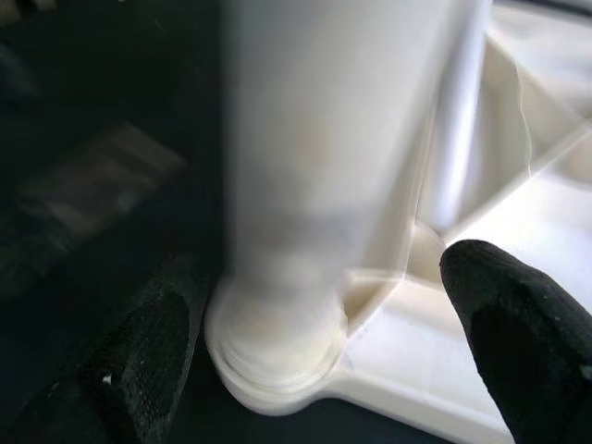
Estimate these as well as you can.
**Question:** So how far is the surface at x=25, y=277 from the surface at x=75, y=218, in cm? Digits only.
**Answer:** 4.9

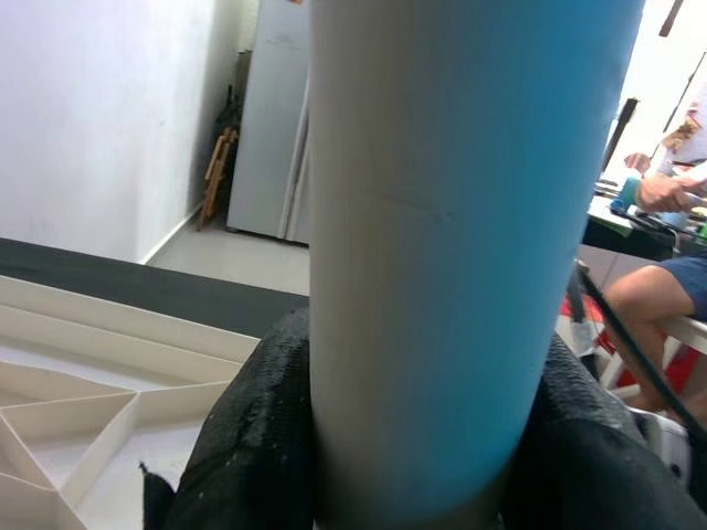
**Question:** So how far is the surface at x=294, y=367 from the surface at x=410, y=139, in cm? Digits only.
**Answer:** 3.7

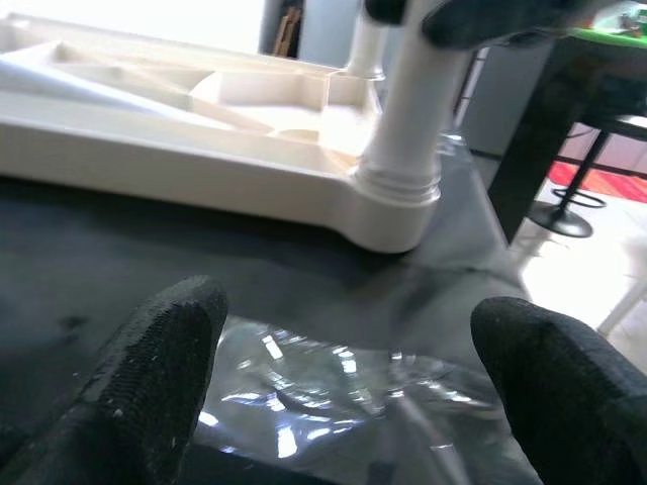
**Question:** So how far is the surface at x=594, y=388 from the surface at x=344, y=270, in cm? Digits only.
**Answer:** 22.1

